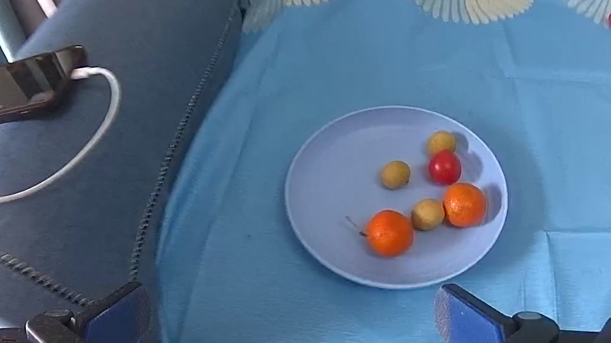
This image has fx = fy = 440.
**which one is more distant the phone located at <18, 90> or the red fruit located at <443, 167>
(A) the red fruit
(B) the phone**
(A) the red fruit

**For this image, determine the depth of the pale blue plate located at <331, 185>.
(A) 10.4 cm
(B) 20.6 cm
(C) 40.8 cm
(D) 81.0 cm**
(C) 40.8 cm

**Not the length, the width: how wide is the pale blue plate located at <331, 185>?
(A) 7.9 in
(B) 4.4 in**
(A) 7.9 in

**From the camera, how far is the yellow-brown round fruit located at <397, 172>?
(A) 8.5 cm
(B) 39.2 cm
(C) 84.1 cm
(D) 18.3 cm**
(B) 39.2 cm

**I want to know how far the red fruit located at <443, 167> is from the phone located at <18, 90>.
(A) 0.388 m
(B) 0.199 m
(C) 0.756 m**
(A) 0.388 m

